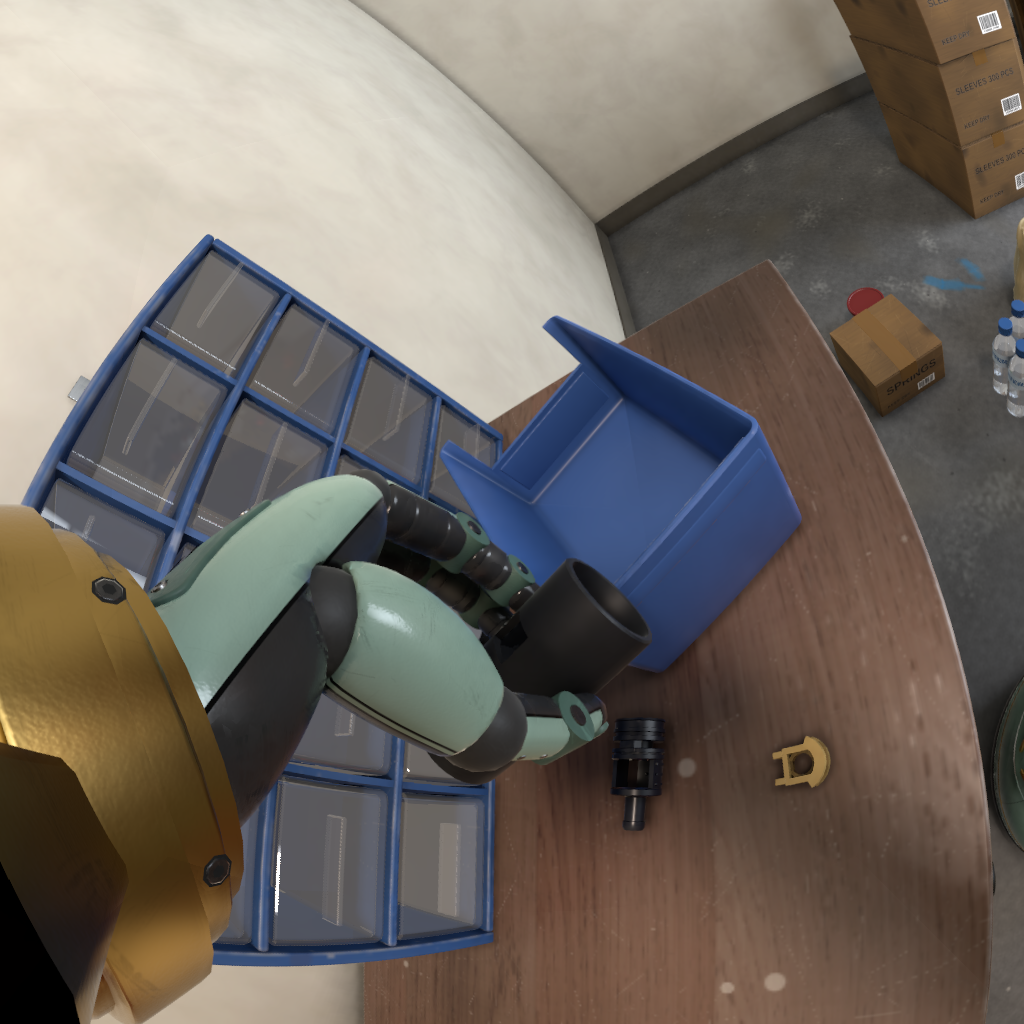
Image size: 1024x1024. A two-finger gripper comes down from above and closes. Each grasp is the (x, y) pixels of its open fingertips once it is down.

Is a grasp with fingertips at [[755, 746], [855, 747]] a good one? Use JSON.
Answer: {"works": true}

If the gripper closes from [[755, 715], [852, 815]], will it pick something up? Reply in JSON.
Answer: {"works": true}

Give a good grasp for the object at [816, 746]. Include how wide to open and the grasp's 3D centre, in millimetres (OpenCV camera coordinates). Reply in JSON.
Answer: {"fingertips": [[801, 811], [804, 713]], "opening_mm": 45, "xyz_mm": [129, 111, 181]}

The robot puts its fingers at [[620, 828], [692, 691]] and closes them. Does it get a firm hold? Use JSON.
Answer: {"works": true}

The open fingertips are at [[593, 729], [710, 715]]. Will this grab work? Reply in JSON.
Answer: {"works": true}

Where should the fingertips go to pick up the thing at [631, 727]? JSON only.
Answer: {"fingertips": [[610, 763], [692, 753]]}

